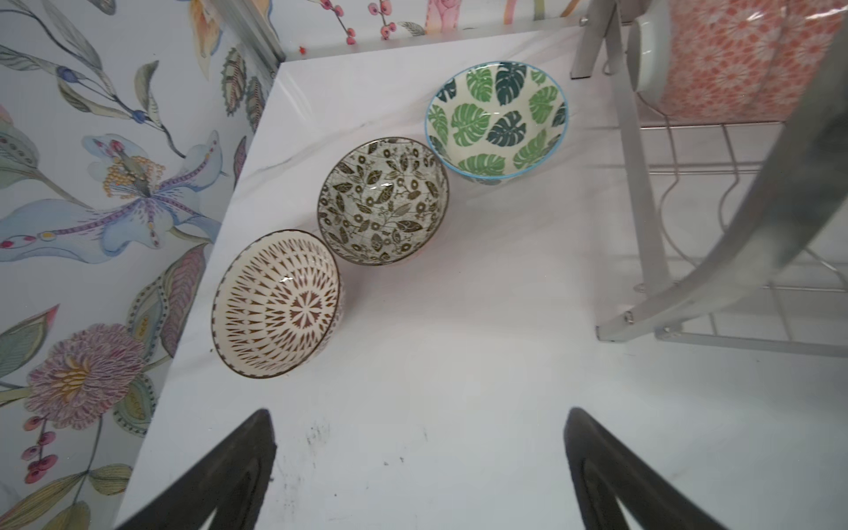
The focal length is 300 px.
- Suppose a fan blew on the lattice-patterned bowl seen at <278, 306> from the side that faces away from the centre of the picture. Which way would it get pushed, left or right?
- right
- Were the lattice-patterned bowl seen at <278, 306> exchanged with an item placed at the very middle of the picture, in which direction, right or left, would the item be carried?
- left
